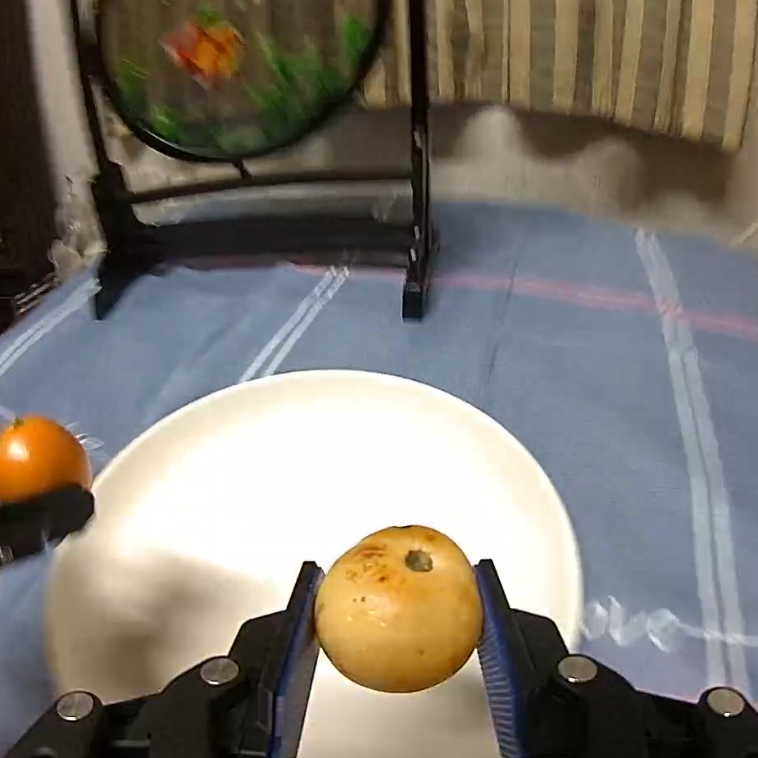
To grasp the tan speckled fruit at pixel column 400, row 599, what opening width is needed?
3.4 cm.
Length of the straight line joining the white plate at pixel column 264, row 477 and the orange tomato at pixel column 36, row 455?
15.5 cm.
Which one is closer up, the orange tomato at pixel column 36, row 455 or the white plate?
The orange tomato.
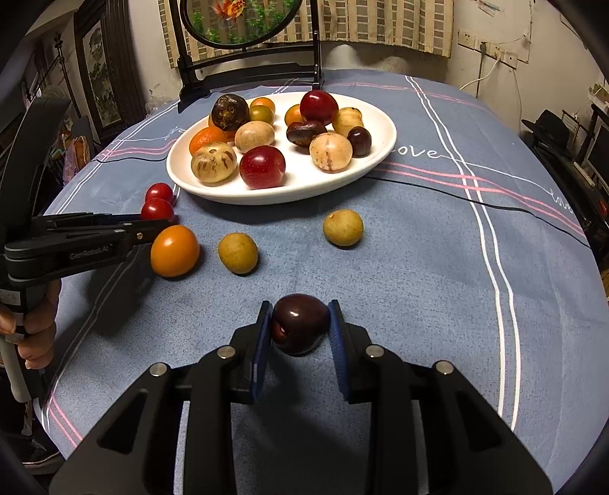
To grasp the small yellow-brown round fruit at pixel column 238, row 251, what opening width is needed?
2.8 cm.
Length of the straight line joining the small yellow-brown round fruit at pixel column 238, row 251 and the plate at pixel column 305, row 172?
11.0 cm.
Which one is closer up, the plate or the orange fruit at pixel column 176, row 249?
The orange fruit.
